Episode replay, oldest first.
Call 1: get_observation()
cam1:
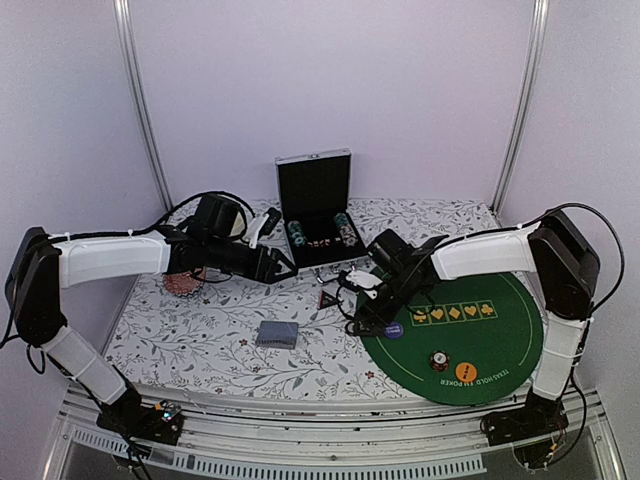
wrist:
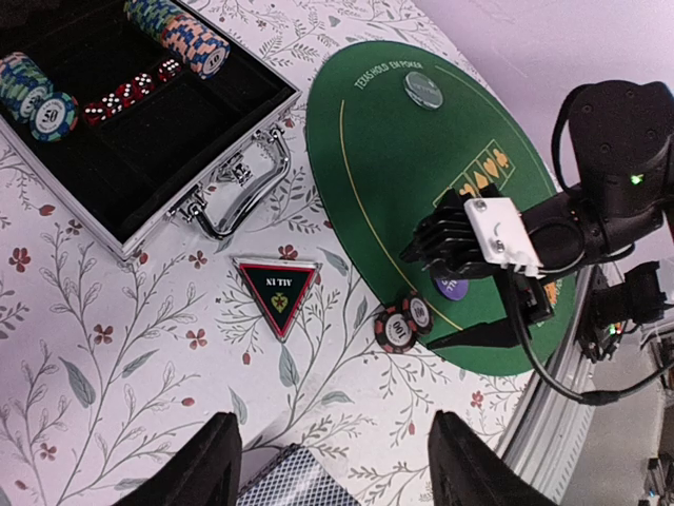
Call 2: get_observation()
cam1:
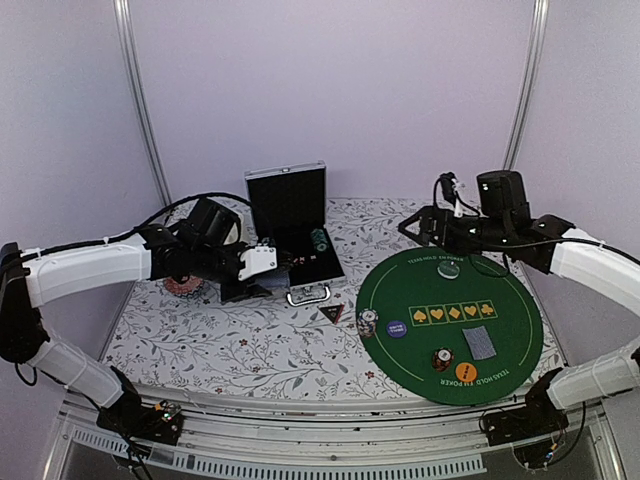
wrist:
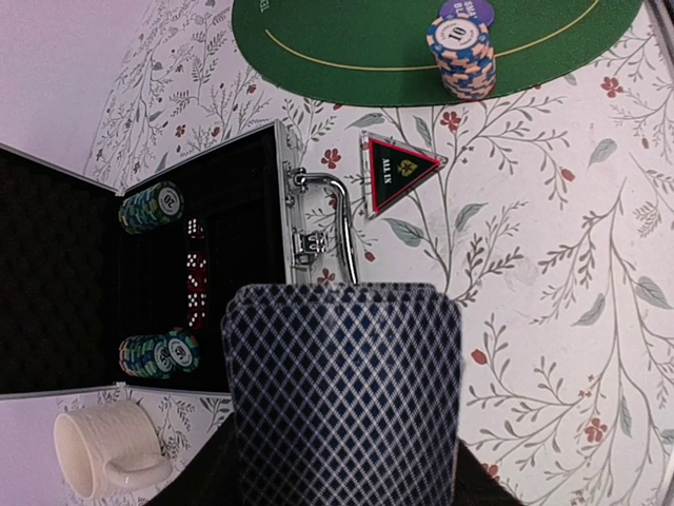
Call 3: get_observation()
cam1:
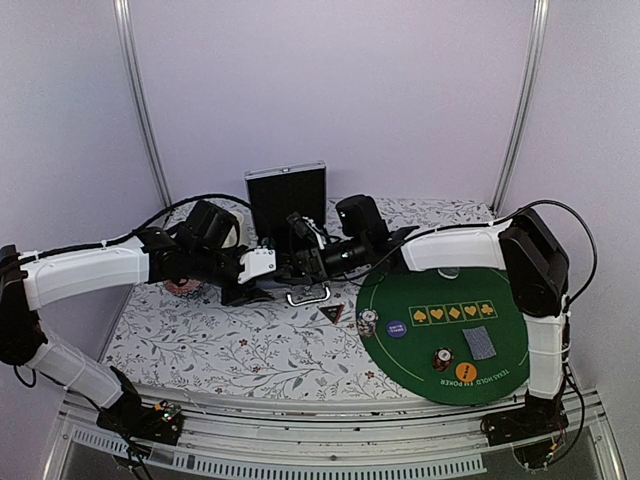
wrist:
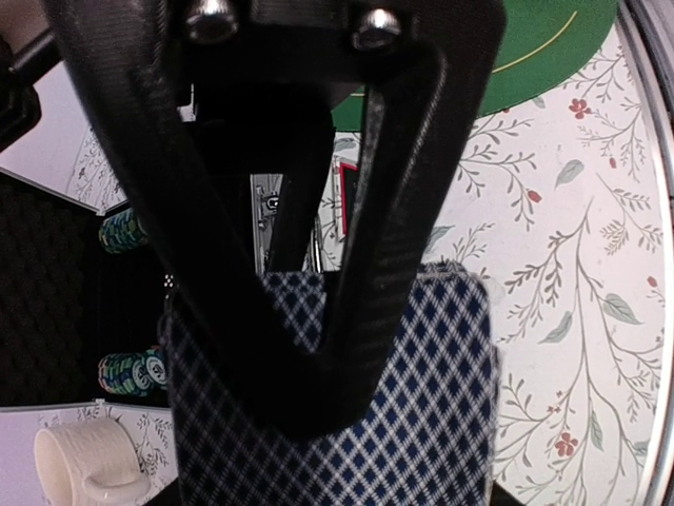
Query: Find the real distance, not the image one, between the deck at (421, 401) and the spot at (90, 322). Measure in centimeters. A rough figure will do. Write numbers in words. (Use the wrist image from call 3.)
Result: Thirty-five centimetres.
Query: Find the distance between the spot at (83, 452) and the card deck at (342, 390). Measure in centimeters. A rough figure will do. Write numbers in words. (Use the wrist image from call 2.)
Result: Thirty-eight centimetres.
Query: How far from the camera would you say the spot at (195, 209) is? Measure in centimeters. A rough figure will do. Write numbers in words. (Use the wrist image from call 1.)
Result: Twenty-two centimetres.
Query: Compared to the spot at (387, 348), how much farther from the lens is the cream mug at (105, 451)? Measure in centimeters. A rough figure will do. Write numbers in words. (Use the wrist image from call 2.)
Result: Eighteen centimetres.
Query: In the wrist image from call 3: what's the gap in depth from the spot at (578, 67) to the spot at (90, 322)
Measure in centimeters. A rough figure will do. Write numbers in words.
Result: Eight centimetres.
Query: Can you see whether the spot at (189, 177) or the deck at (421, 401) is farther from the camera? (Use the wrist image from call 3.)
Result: The deck at (421, 401).
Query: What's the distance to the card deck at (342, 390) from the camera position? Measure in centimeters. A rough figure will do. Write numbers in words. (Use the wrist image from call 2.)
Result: Seven centimetres.
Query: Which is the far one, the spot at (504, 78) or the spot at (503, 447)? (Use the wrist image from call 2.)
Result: The spot at (504, 78).
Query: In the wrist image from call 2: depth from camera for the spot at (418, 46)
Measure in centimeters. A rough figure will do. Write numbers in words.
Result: Twenty-six centimetres.
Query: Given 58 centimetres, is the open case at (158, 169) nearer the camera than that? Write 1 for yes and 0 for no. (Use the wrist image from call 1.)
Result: 1
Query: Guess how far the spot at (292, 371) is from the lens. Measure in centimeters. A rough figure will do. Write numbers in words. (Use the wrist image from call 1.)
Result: Twenty-four centimetres.
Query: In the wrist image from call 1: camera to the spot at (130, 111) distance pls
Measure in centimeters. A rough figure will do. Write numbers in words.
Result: Twenty-three centimetres.
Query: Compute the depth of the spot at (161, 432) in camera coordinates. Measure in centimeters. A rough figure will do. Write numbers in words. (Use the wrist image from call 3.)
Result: Twenty-nine centimetres.
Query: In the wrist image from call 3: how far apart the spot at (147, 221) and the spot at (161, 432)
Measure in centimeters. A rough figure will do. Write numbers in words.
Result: Thirty-four centimetres.
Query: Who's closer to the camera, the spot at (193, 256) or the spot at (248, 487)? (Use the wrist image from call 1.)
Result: The spot at (248, 487).
